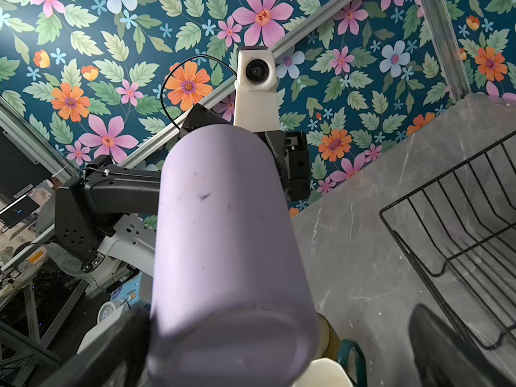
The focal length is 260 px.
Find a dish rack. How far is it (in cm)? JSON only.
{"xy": [515, 232], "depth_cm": 40.7}
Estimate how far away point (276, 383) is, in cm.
10.5
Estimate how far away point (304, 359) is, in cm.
10.3
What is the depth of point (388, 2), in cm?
69.1
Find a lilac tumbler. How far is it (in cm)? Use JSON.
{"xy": [234, 318], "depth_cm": 8.5}
